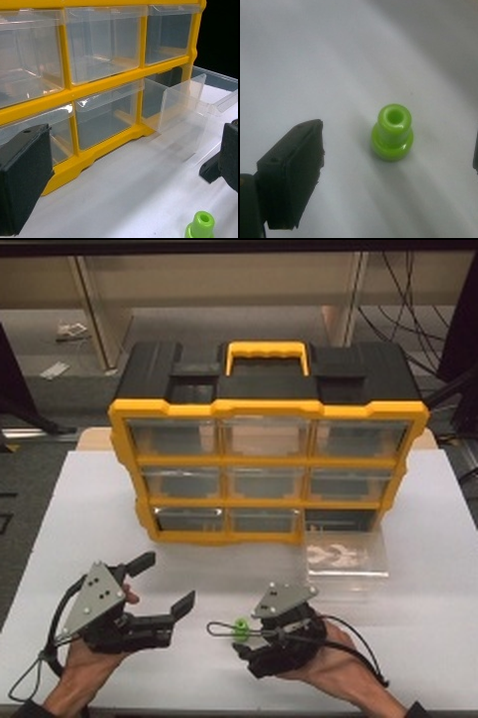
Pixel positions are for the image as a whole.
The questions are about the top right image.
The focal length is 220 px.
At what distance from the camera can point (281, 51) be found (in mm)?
189

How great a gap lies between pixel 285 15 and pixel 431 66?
0.139 meters

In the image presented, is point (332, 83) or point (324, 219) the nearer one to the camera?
point (324, 219)

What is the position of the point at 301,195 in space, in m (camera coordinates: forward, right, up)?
(0.075, -0.019, -0.025)

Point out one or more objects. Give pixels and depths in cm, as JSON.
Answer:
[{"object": "small bright-green plastic bushing", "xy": [392, 133], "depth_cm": 10.9}]

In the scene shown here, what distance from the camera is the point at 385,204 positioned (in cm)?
13.0

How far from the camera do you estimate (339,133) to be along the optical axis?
0.152m

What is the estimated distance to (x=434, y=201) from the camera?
128mm

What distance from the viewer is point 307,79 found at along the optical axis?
0.174 m

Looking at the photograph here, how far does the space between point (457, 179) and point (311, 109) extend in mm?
108

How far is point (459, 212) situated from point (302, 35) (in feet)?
0.588

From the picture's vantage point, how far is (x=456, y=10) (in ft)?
0.645

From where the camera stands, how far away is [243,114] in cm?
16.5

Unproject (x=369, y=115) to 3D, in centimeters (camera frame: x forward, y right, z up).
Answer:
(15.6, 0.8, 0.3)

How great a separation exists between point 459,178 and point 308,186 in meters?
0.095

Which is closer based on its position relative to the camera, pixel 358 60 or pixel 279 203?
pixel 279 203

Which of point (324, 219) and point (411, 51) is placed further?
point (411, 51)

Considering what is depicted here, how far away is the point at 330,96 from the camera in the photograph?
165mm
